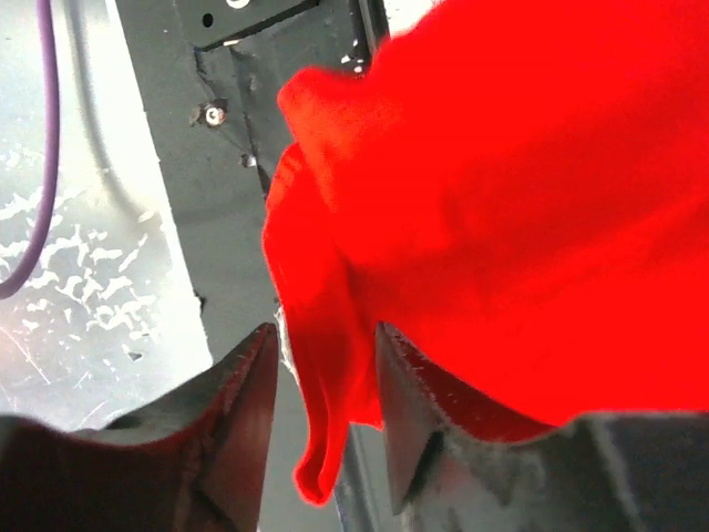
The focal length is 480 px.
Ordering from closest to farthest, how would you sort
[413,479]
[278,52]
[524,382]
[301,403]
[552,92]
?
1. [413,479]
2. [552,92]
3. [524,382]
4. [278,52]
5. [301,403]

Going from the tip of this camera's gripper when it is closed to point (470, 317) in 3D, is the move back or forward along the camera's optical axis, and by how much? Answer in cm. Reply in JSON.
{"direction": "forward", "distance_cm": 3.2}

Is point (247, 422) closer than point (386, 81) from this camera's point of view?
Yes

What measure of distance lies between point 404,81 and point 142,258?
0.178m

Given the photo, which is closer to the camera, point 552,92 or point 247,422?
point 247,422

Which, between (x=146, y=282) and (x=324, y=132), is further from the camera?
(x=146, y=282)

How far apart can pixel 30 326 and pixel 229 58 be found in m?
0.237

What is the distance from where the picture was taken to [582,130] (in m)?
0.165

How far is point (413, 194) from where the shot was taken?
17.0cm

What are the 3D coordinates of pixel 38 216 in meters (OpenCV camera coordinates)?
(-0.200, -0.031, 0.291)

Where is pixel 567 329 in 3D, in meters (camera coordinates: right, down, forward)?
(0.079, 0.024, 0.182)

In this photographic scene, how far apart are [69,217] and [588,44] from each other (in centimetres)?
28.0

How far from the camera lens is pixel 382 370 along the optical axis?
0.415ft

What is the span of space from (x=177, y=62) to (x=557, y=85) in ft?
0.561

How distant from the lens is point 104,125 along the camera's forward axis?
25.5cm

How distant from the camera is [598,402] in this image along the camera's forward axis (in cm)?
18.7

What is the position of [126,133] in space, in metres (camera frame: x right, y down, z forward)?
(-0.122, -0.071, 0.250)

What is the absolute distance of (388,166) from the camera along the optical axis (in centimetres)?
16.9

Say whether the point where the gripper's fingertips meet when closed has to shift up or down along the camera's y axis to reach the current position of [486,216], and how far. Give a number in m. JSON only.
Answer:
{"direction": "up", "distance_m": 0.038}

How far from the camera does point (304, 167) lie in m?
0.181

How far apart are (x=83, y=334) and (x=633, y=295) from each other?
11.84 inches

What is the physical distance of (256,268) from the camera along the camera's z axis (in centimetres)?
23.6

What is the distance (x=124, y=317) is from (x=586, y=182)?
0.251 meters

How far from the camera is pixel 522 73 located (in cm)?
16.5

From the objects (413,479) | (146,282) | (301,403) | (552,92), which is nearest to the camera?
(413,479)

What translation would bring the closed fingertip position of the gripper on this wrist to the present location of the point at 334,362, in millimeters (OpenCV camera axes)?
(2, 14, 18)

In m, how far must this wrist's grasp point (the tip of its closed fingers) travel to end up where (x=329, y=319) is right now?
0.022
